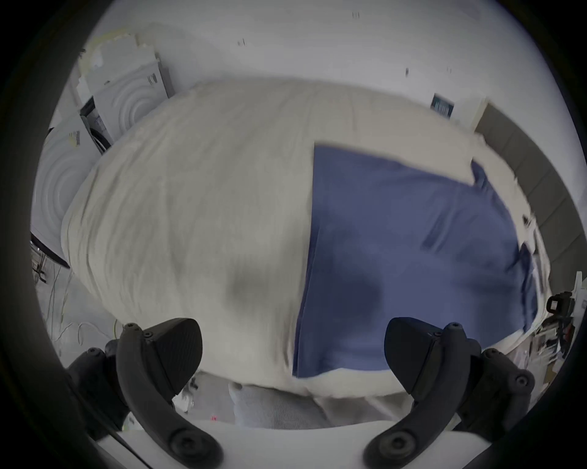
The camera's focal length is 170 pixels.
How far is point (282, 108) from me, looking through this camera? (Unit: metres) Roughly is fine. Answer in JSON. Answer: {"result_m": 0.40}
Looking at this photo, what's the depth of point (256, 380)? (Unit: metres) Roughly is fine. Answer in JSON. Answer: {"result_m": 0.14}
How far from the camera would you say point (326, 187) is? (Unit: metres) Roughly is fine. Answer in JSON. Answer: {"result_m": 0.26}
